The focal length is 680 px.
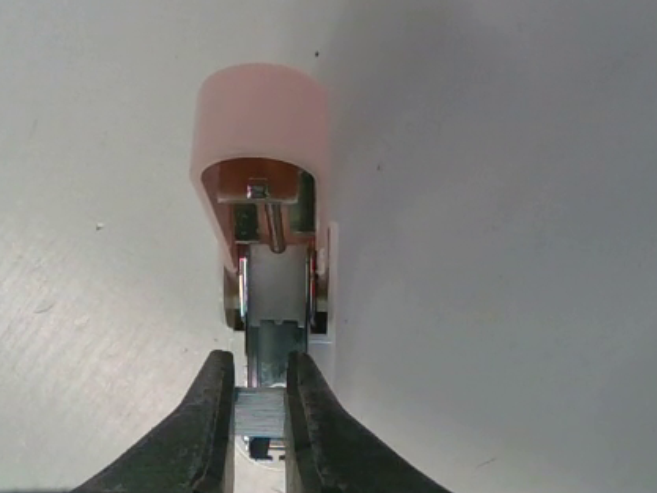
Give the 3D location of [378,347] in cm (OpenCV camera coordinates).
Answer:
(1.3, 2.6, 17.5)

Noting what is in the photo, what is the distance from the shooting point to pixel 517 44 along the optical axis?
0.543 ft

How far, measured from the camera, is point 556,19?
16.5cm

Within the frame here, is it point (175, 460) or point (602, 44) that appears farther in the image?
point (602, 44)

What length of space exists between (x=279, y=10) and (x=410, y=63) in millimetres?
34

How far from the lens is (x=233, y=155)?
9.8 centimetres

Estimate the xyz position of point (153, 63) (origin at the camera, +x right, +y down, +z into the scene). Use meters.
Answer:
(-0.043, -0.045, 0.167)

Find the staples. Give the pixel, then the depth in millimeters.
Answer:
[259,413], 151 millimeters

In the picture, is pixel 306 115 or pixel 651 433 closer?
pixel 306 115

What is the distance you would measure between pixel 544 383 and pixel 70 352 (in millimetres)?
125

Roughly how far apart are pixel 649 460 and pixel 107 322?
0.146m

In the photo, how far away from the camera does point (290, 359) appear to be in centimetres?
13.7

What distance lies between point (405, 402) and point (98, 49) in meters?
0.119

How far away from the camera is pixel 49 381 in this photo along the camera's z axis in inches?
6.99

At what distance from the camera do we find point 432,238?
6.75 inches

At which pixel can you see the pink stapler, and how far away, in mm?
(262,145), 98 mm

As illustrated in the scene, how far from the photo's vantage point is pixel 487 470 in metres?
0.179

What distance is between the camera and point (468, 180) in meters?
0.170

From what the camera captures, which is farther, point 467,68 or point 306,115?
point 467,68
